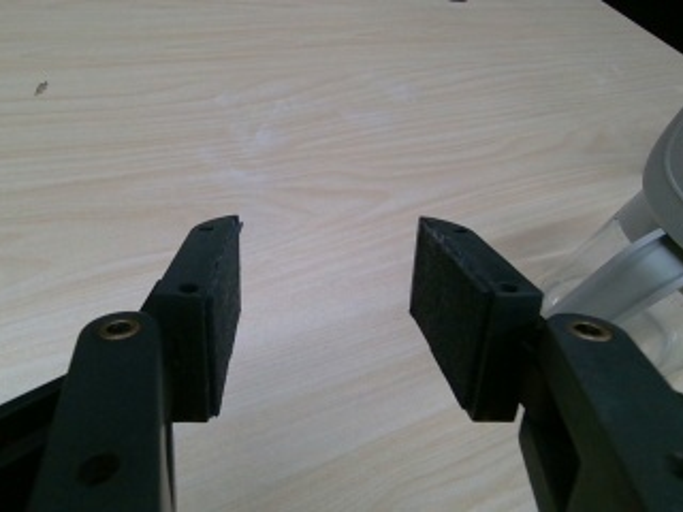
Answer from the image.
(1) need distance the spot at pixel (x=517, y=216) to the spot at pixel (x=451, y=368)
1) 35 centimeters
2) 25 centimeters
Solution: 2
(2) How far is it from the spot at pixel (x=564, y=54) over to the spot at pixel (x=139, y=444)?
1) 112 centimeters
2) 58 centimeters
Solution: 2
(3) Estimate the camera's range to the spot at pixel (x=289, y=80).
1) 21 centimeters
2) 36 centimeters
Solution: 2
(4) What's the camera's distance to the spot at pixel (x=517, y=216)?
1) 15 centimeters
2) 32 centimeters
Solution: 2
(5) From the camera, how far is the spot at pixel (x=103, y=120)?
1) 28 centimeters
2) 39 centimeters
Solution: 1
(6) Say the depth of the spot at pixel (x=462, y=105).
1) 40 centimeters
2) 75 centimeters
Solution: 1
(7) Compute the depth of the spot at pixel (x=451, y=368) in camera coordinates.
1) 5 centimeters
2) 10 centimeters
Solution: 2
